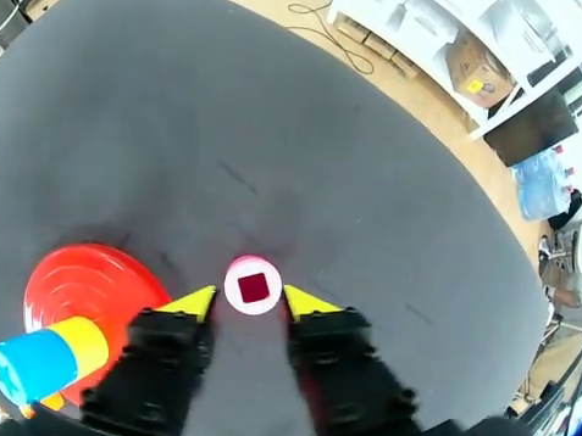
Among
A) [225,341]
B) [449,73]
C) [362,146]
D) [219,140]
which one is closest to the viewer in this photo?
[225,341]

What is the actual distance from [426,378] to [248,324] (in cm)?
20.2

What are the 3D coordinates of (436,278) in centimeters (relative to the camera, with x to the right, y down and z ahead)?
(14.7, 6.2, 22.6)

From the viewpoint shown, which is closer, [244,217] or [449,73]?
[244,217]

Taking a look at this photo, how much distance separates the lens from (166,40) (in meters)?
0.217

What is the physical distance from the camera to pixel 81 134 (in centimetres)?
18.8

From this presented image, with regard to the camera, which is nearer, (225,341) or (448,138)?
(225,341)

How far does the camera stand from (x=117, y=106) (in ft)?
0.651

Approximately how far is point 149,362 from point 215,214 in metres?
0.148

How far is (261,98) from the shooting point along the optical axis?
8.79 inches

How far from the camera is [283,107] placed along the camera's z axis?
8.87 inches

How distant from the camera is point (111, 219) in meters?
0.185

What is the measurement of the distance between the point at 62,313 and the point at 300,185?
24.0 centimetres

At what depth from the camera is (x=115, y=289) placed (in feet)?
0.517

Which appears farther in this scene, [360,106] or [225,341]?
[360,106]

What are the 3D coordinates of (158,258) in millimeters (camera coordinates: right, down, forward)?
(-107, 35, 189)

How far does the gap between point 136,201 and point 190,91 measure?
4.62 inches

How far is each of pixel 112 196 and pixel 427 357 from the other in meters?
0.344

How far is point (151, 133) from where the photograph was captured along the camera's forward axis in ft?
0.662

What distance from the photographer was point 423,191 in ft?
0.776

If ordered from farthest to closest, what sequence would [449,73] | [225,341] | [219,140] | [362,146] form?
[449,73]
[362,146]
[219,140]
[225,341]

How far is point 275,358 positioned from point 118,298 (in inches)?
5.24

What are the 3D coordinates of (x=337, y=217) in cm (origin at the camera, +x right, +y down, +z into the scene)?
(3.9, 0.0, 21.8)
